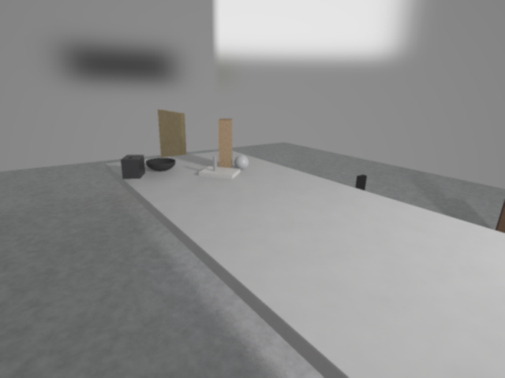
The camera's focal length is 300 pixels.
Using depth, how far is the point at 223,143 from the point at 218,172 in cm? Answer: 13
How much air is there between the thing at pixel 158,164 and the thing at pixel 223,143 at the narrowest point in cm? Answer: 16
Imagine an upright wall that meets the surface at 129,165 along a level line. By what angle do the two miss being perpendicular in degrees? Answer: 90
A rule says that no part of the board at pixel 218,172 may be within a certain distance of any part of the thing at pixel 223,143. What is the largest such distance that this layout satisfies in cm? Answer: 1
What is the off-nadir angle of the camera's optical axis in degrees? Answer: 72
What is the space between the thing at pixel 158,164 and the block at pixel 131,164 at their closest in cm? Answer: 1
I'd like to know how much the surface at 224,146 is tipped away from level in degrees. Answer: 90
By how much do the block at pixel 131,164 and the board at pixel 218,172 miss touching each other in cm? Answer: 20
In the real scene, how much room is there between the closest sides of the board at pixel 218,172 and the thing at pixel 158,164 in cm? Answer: 12
